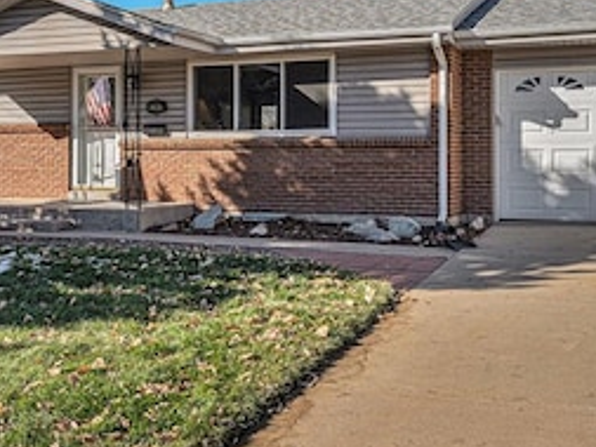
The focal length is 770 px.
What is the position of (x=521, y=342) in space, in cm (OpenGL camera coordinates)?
(149, -77, -537)

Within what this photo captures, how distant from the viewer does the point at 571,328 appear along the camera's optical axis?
572 centimetres

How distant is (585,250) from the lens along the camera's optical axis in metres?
9.22

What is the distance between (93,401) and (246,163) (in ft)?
27.4

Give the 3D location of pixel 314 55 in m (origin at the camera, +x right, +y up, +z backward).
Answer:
(0.25, 2.59, -11.62)

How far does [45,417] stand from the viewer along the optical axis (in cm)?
375

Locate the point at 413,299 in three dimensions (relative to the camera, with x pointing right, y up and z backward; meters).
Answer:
(0.98, -0.63, -6.80)

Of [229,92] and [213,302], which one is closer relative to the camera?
[213,302]

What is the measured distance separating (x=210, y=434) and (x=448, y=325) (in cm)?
266

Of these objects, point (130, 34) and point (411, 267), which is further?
point (130, 34)

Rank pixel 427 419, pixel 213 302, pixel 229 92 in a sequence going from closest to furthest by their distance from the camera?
pixel 427 419
pixel 213 302
pixel 229 92

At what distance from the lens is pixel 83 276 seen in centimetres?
740

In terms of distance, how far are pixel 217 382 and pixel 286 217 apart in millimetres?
7557

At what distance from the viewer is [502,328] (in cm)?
573

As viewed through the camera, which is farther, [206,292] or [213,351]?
[206,292]

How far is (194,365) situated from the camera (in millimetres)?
4576

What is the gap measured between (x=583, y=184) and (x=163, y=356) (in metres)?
8.60

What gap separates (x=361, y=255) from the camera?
9.18m

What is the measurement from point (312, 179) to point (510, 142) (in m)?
3.07

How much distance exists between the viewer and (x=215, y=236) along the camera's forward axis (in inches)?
424

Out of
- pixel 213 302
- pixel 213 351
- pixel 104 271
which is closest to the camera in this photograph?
pixel 213 351

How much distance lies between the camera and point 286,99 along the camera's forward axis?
470 inches

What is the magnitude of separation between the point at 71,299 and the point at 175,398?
2.68 metres
